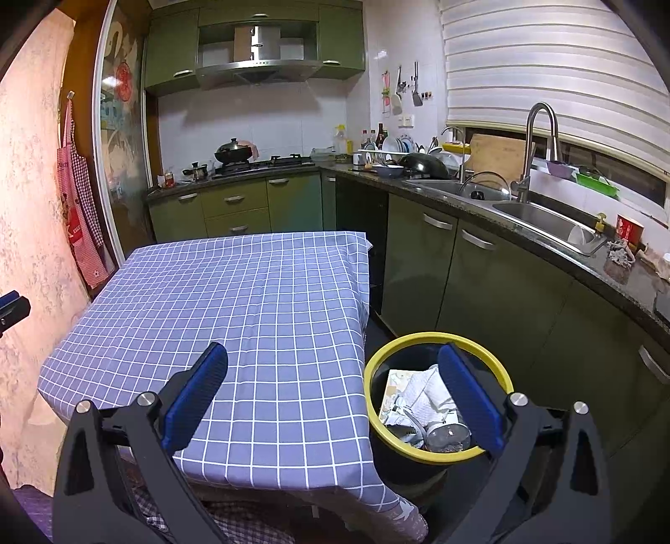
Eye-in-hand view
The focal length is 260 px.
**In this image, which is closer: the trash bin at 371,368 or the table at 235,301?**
the trash bin

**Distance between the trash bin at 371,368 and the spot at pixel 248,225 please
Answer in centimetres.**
159 centimetres

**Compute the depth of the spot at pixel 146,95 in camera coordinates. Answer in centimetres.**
122 centimetres

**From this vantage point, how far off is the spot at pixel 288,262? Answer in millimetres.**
561 millimetres

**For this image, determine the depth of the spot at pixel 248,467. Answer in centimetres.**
19 centimetres

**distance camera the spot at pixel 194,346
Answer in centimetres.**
33 centimetres

